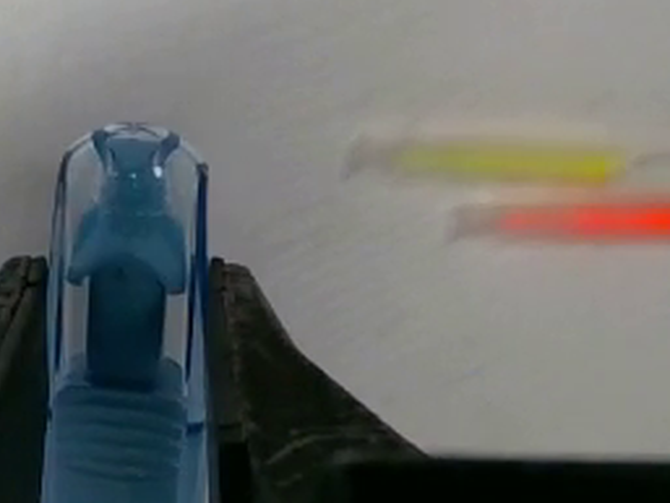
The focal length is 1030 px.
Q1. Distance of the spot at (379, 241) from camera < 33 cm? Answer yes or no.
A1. Yes

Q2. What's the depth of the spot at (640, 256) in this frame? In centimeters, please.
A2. That's 24.0 cm.

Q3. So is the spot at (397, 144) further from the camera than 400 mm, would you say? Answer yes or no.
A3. No

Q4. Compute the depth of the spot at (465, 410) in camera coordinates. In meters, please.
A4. The camera is 0.238 m from the spot at (465, 410).

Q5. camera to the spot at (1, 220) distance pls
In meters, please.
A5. That's 0.197 m.

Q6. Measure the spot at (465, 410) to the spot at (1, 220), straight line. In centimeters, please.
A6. approx 11.1 cm

